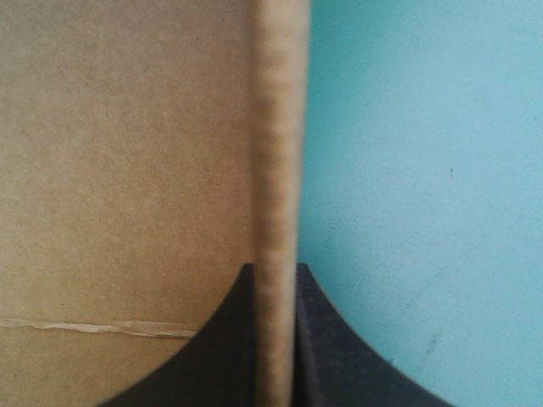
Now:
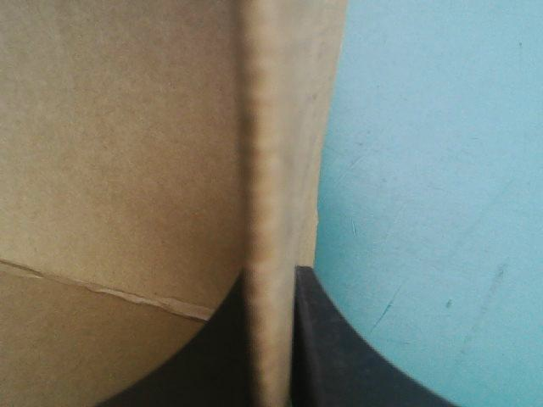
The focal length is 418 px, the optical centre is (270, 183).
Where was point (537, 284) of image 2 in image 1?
[464, 353]
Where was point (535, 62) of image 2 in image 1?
[462, 183]
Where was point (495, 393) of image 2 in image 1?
out of view
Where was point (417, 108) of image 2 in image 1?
[375, 207]
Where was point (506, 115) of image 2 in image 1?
[440, 218]
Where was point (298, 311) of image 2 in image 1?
on the gripper
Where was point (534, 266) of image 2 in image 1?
[461, 338]
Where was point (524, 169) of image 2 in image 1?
[454, 259]
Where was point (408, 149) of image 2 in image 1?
[367, 236]
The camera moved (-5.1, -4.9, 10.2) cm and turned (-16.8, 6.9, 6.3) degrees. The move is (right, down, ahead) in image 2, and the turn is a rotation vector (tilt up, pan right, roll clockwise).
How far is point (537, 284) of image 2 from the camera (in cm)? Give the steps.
In image 1: (464, 353)
Lens distortion: small
Corrected for the turn = (464, 353) rotated by (16.8, -6.9, -6.3) degrees = (405, 201)
Parallax in x = 405 - 537 = -132 px
Pixels from centre = 405 - 270 = 135 px
Depth = (focal length * move right - pixels from centre * move ahead) / parallax = (418 * (-5.1) - 135 * 10.2) / (-132) = (-2131.8 - 1377) / (-132) = -3508.8 / (-132) = 26.6 cm
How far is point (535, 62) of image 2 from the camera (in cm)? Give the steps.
In image 1: (462, 183)
Lens distortion: small
Corrected for the turn = (462, 183) rotated by (16.8, -6.9, -6.3) degrees = (404, 41)
Parallax in x = 404 - 535 = -131 px
Pixels from centre = 404 - 270 = 134 px
Depth = (focal length * move right - pixels from centre * move ahead) / parallax = (418 * (-5.1) - 134 * 10.2) / (-131) = (-2131.8 - 1366.8) / (-131) = -3498.6 / (-131) = 26.7 cm
